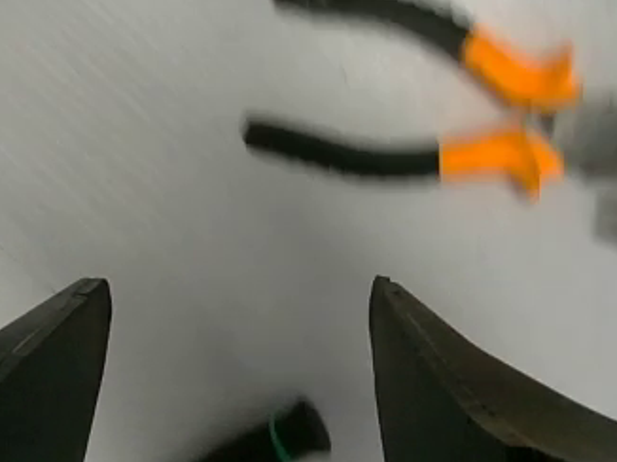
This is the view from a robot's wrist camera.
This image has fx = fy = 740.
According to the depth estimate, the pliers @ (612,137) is 0.22 m from the camera.
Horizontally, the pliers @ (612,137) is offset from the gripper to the right.
